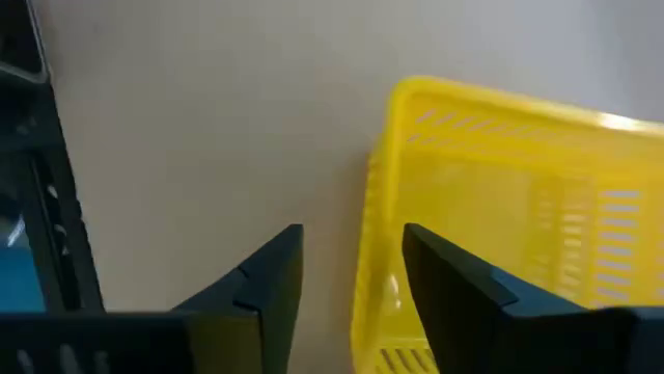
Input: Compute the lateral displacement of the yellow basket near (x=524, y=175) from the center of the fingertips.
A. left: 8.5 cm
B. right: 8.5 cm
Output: B.
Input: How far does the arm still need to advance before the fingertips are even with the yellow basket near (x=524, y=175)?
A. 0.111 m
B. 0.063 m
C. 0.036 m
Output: B.
